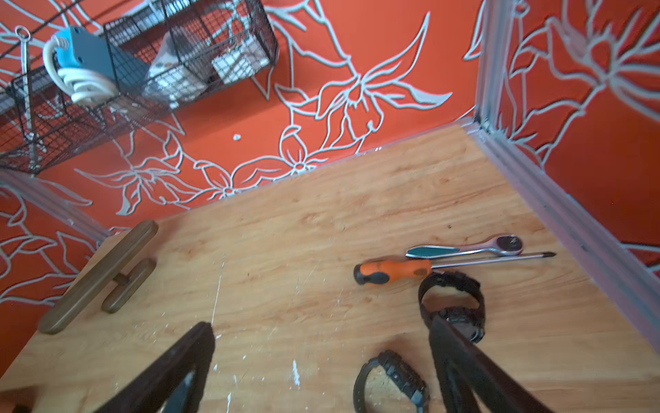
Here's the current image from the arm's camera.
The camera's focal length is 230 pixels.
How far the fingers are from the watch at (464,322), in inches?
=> about 8.7in
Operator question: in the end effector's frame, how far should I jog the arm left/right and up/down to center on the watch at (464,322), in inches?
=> right 5.9in, then down 5.0in
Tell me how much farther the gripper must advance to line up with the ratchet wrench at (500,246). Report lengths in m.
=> about 0.194m
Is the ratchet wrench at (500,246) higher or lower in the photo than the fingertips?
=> higher
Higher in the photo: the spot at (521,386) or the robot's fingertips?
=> the robot's fingertips
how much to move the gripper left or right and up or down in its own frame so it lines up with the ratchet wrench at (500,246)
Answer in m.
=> right 0.240m, then down 0.103m
